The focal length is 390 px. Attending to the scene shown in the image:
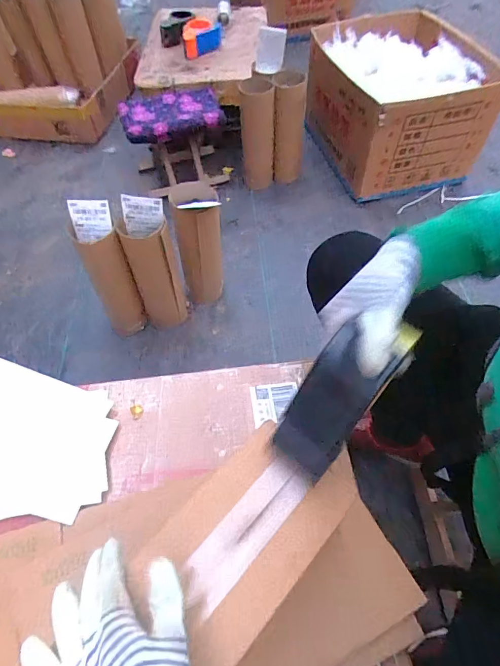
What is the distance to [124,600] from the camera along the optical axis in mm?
312

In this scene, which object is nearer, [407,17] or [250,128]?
[250,128]

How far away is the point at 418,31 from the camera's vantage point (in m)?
1.41

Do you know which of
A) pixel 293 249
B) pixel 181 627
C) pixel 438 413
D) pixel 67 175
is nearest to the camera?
pixel 181 627

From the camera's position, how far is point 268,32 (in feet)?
3.47

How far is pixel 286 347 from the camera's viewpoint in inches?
37.96

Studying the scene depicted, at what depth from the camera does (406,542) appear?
0.68 meters

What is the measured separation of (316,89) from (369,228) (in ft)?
1.37

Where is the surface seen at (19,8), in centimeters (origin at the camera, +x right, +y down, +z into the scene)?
(-69.8, -98.1, 118.0)

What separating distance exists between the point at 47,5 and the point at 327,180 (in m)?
0.98

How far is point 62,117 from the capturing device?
4.166ft

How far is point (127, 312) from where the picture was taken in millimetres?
911

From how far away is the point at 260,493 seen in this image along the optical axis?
376 millimetres

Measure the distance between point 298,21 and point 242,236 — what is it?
5.479 feet

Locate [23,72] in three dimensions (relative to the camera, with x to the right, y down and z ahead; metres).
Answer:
(-0.857, -0.985, 1.478)

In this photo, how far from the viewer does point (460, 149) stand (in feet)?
3.88

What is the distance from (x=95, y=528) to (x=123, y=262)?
508 millimetres

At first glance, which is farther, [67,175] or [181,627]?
[67,175]

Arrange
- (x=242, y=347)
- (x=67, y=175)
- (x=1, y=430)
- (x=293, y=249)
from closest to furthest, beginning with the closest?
(x=1, y=430) → (x=242, y=347) → (x=293, y=249) → (x=67, y=175)

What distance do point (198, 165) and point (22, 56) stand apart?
804mm

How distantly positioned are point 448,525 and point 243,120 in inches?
46.16

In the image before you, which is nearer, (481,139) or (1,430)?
(1,430)

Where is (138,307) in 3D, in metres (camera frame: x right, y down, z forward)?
(-0.262, -0.060, 0.914)
